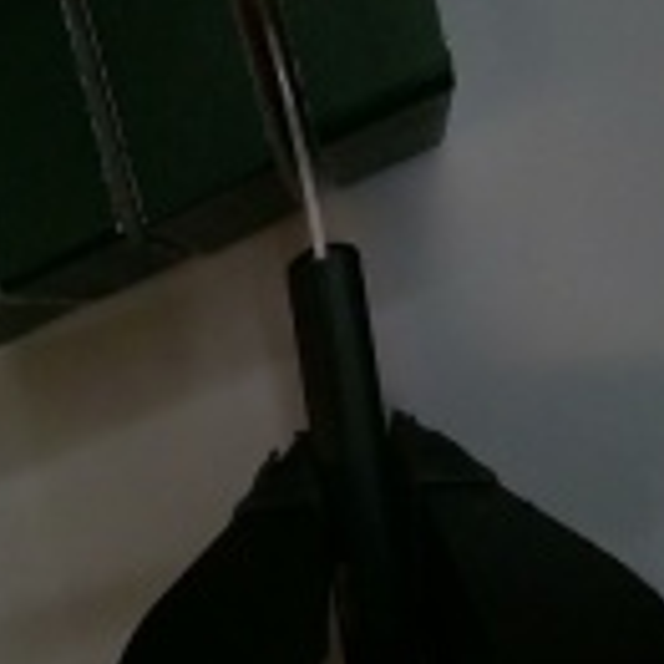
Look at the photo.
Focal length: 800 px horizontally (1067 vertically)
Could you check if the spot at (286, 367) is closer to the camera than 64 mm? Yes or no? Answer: No.
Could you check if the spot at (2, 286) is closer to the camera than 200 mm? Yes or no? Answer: Yes.
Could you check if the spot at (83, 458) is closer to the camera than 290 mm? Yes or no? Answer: Yes.
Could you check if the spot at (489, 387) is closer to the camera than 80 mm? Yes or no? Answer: No.
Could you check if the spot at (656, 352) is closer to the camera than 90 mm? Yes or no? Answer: No.
